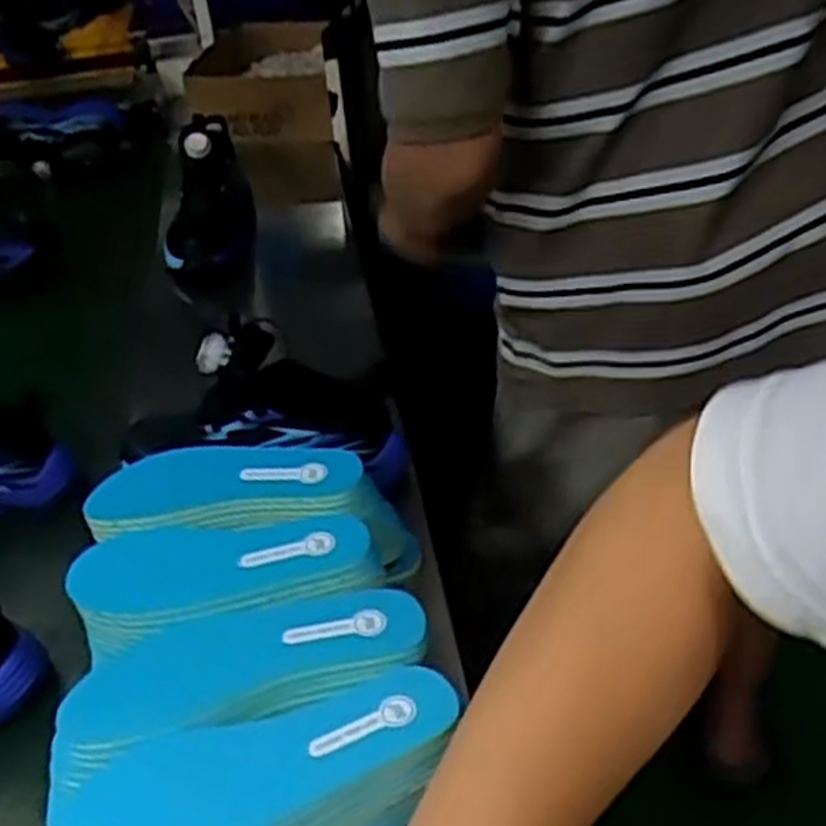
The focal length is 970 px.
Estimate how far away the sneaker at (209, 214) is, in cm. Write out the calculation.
Edges: (221, 116), (203, 304)
Physical size across the line of sight ≈ 21.0 cm
Size in the image = √((221 − 203)² + (304 − 116)²) = 189 px
Depth = focal length × physical size ÷ size in the image = 970 × 21.0 ÷ 189 = 107.8 cm
